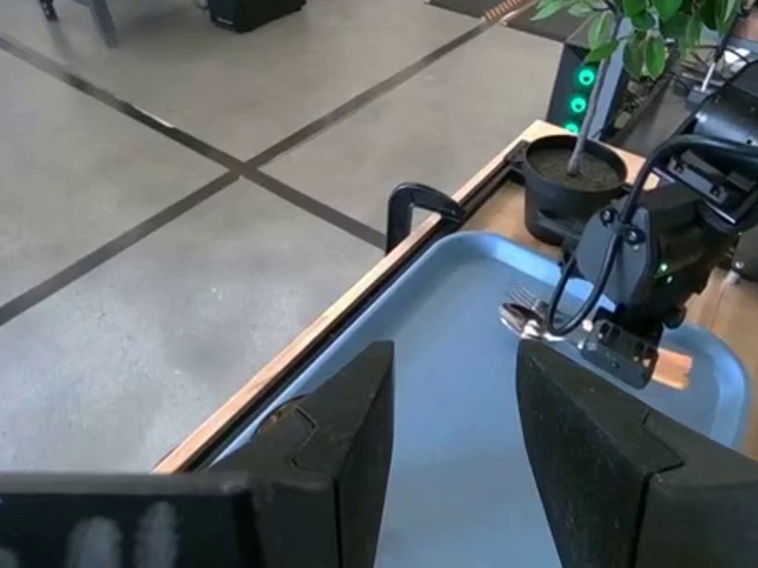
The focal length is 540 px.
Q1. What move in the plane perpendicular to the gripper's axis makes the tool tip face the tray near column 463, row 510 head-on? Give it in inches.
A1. Right: 1.2 inches and down: 10.8 inches.

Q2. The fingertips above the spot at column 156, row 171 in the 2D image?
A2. No.

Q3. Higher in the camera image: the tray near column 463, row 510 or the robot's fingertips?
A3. The robot's fingertips.

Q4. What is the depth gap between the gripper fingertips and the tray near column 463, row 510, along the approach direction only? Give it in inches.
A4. 9.8 inches.

